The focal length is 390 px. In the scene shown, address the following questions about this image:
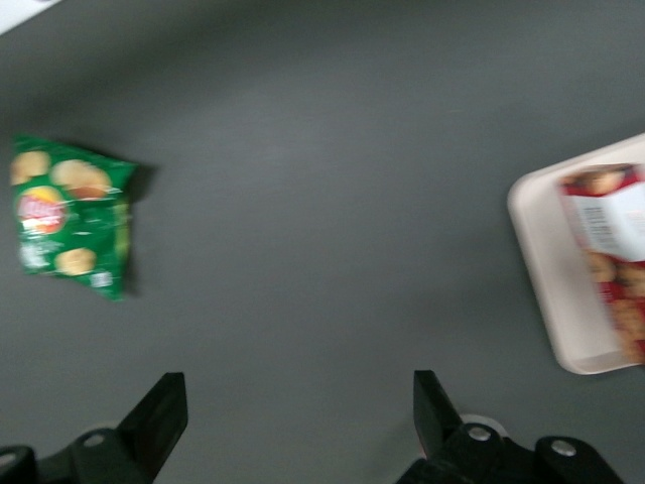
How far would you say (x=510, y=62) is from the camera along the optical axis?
44.0 centimetres

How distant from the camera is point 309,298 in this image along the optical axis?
21.14 inches

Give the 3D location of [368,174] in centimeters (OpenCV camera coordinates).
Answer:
(5.4, -9.1, 49.1)

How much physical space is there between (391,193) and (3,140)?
56.3 cm

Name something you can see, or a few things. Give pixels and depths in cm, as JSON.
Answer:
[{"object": "tray", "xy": [544, 261], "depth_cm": 47.4}]

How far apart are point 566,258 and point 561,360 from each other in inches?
5.25

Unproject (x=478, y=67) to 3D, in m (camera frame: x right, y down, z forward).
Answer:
(0.175, -0.207, 0.447)

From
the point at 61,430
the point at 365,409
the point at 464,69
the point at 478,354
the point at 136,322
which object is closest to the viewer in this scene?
the point at 464,69

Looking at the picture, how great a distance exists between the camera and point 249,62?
0.490m

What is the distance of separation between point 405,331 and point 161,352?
367mm

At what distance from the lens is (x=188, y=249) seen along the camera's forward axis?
553 mm

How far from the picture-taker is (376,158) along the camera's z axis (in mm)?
486

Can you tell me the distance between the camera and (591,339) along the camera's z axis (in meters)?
0.482

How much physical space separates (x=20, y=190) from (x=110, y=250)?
135 mm

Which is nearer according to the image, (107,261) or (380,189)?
(380,189)

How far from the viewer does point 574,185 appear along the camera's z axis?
424 mm

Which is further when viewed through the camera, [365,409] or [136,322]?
[136,322]

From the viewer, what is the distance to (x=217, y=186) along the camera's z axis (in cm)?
52.8
